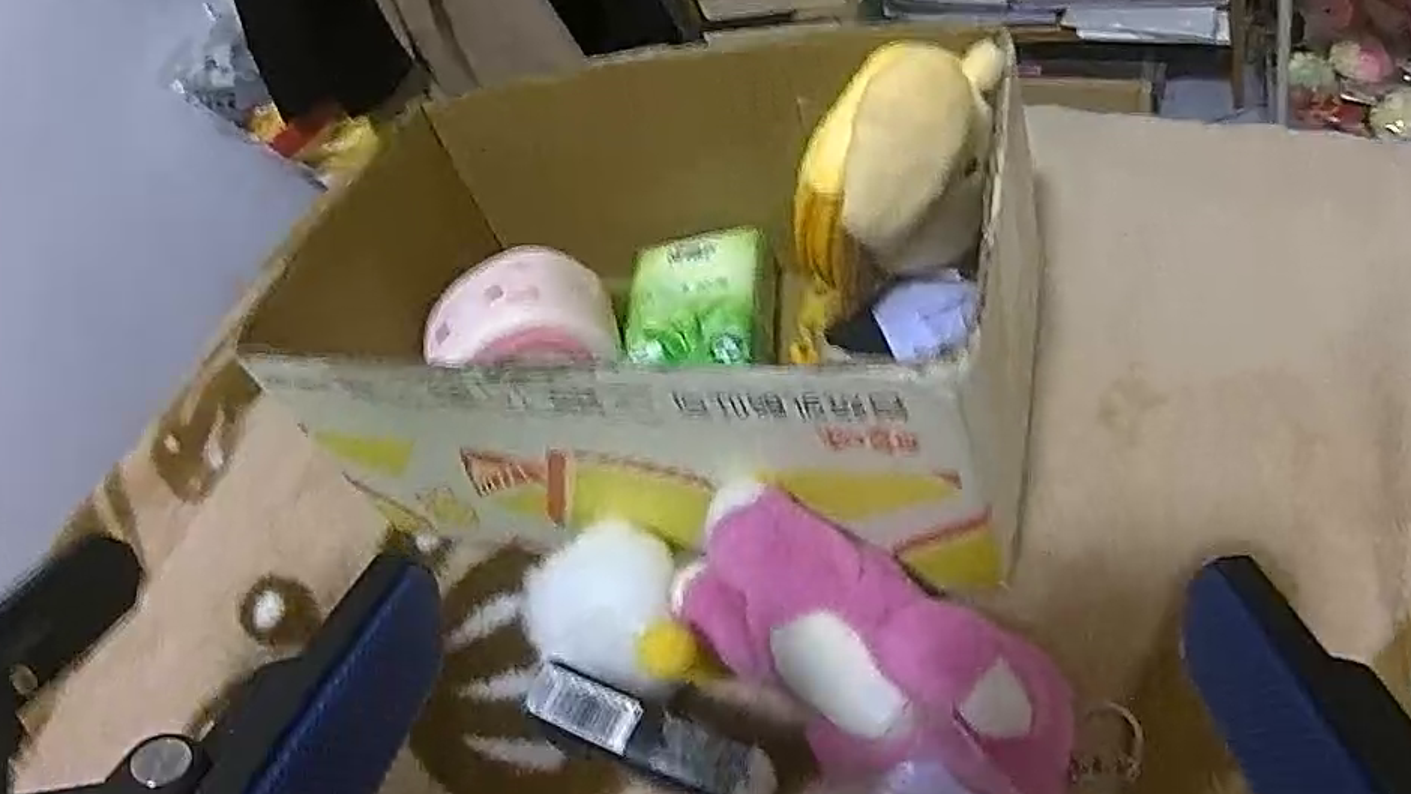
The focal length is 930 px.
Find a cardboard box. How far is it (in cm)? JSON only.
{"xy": [667, 427], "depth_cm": 22.9}
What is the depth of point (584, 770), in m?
0.265
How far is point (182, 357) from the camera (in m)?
1.135
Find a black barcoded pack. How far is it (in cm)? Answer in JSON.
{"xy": [655, 727], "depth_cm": 22.2}
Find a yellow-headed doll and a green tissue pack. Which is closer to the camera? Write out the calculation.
Yellow-headed doll: pixel (907, 170), depth: about 23.7 cm
Green tissue pack: pixel (700, 296), depth: about 34.4 cm
Depths: 23.7 < 34.4
Closer: yellow-headed doll
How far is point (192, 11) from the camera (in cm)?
103.5
